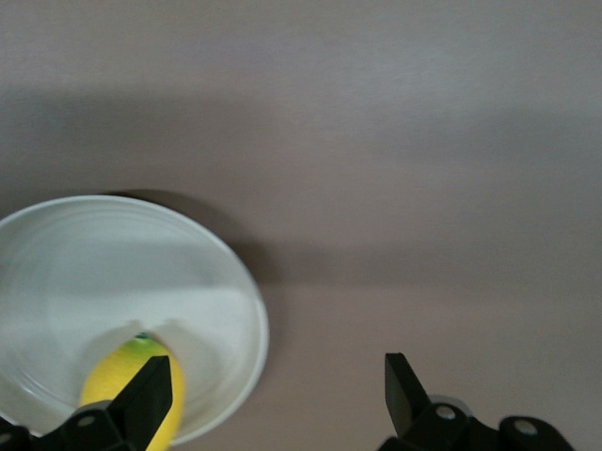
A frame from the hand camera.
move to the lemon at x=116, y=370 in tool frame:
left 11.1 centimeters, down 4.2 centimeters, forward 6.8 centimeters
